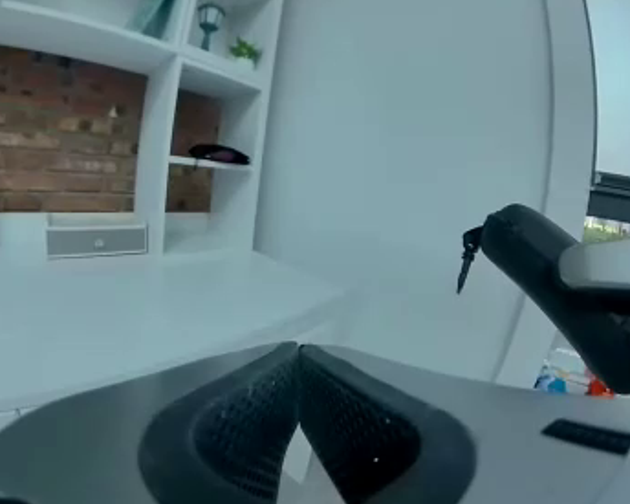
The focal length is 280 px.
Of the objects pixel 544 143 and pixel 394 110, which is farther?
pixel 394 110

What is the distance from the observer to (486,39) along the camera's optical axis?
20.55 inches

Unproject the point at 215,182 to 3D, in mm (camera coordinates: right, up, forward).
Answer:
(-342, 234, 885)

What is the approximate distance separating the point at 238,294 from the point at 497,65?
32.15 inches

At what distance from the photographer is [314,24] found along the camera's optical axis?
2.592 feet

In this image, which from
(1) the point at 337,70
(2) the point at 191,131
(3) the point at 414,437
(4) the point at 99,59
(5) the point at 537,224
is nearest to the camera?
(3) the point at 414,437

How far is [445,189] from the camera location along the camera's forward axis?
26.02 inches

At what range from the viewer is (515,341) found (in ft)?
1.942

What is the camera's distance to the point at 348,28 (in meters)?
0.724

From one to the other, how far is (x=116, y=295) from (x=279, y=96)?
857 mm

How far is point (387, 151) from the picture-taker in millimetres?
732

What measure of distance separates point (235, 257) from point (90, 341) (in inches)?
18.62

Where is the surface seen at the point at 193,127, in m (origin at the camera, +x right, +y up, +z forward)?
(-0.443, 0.447, 0.879)

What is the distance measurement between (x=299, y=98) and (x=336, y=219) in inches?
17.81

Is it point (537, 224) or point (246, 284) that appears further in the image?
point (246, 284)

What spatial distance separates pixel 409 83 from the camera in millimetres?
659

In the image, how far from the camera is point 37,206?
0.560 metres

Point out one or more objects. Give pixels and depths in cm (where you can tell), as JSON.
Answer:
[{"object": "desk", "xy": [17, 303]}, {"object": "case", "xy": [539, 248], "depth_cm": 15.8}]
